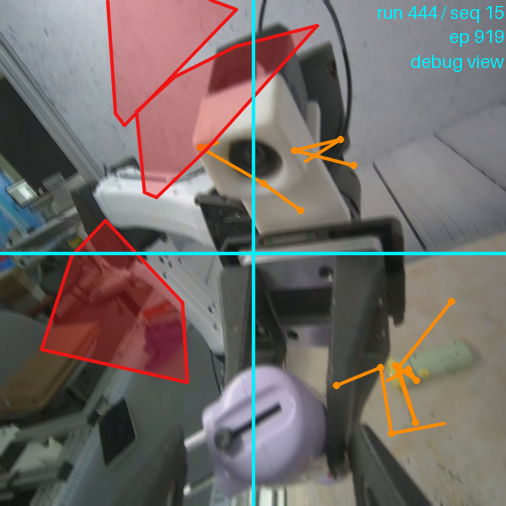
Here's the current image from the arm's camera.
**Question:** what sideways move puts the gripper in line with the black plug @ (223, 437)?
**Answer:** Maybe 15 mm to the left.

